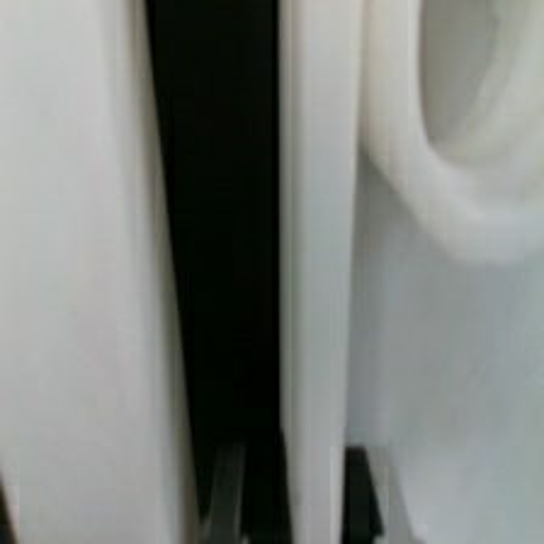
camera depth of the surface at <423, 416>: 0.100 m
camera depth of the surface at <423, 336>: 0.095 m
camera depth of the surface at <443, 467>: 0.104 m
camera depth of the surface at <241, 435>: 0.113 m
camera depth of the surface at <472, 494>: 0.108 m
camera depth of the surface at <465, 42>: 0.096 m
